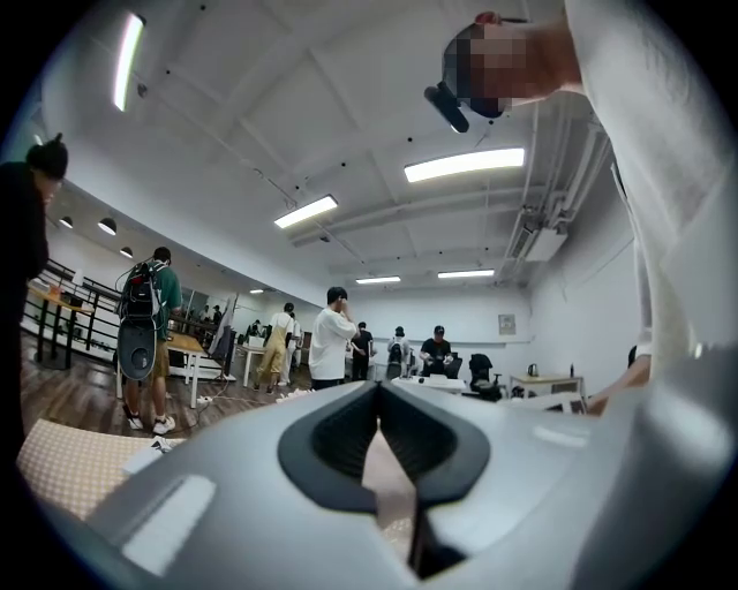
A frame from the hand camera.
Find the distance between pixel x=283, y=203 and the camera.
approx. 9.7 feet

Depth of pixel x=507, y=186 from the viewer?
approx. 6.6 feet

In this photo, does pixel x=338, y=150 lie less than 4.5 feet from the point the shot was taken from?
no

